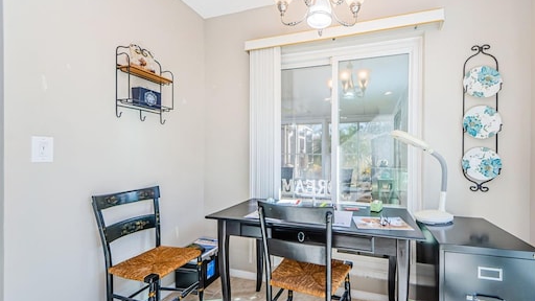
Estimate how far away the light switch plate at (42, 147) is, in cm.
137.6
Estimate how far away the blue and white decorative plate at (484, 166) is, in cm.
185.0
